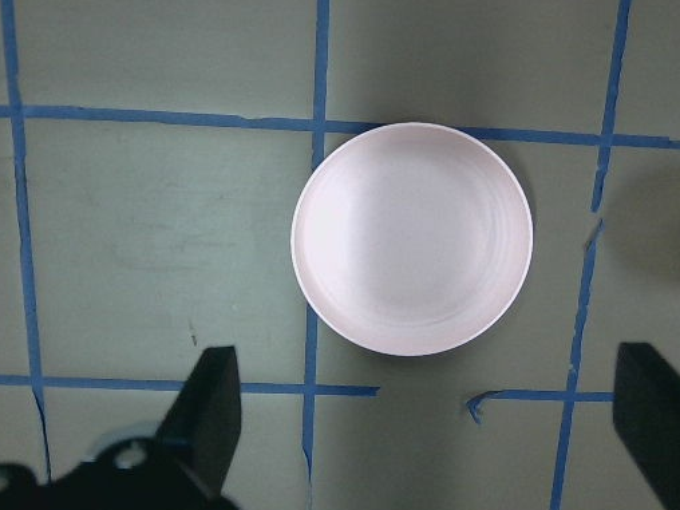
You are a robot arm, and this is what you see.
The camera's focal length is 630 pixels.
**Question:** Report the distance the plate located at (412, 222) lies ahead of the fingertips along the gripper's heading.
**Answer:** 36.9 cm.

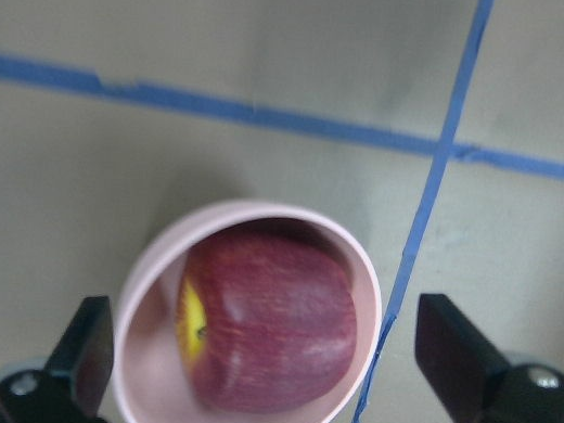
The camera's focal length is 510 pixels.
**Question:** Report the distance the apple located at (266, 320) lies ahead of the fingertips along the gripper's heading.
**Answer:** 3.7 cm.

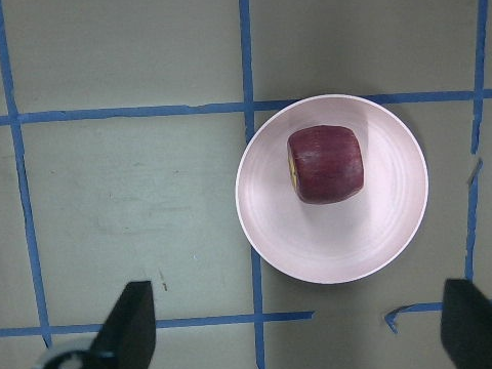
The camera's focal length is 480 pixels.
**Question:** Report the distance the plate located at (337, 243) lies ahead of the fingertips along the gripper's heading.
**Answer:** 35.1 cm.

